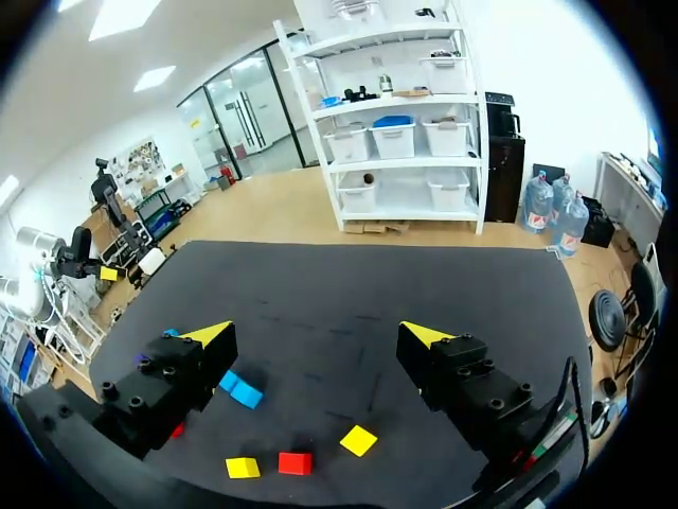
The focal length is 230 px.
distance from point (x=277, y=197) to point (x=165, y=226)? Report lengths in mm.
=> 2395 mm
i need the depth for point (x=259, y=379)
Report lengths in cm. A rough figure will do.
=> 30 cm
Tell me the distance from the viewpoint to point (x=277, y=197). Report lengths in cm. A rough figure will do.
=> 287 cm
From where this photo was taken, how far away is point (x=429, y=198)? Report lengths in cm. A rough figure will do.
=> 155 cm
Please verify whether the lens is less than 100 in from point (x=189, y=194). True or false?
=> false
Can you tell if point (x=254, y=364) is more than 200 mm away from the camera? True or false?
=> true
